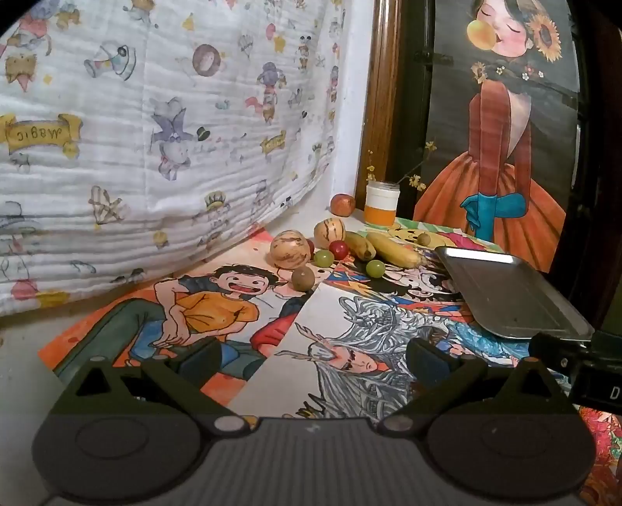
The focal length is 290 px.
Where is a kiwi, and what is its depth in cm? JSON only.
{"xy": [303, 278], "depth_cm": 31.6}
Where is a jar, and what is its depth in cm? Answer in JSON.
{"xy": [382, 204], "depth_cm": 66.4}
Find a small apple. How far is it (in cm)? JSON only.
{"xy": [343, 204], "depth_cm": 72.3}
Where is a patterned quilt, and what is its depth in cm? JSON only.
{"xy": [156, 136], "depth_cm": 19.8}
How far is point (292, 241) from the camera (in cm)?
35.5
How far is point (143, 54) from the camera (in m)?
0.150
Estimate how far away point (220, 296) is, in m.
0.279
